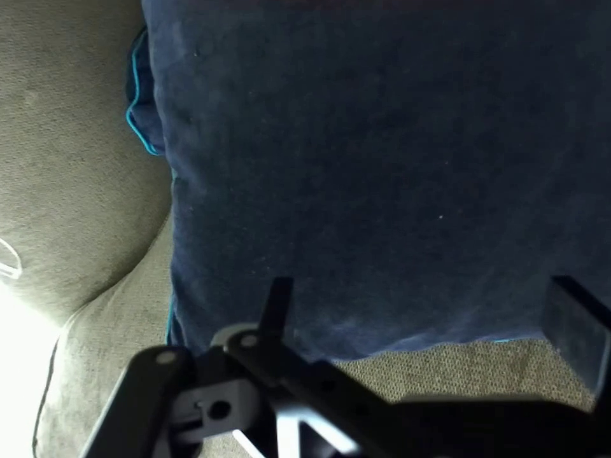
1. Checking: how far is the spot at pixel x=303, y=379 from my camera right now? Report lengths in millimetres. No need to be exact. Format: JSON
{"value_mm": 92}
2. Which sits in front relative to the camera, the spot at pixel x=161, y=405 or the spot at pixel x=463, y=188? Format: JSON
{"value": "spot at pixel x=161, y=405"}
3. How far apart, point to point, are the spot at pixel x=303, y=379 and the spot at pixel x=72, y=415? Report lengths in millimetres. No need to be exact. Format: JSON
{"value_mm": 599}
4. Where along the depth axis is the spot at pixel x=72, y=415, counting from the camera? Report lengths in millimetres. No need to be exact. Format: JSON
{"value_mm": 584}
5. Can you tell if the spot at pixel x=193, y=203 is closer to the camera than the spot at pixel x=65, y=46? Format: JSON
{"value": true}
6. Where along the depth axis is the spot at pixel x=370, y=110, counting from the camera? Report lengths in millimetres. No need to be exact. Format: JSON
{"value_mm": 238}
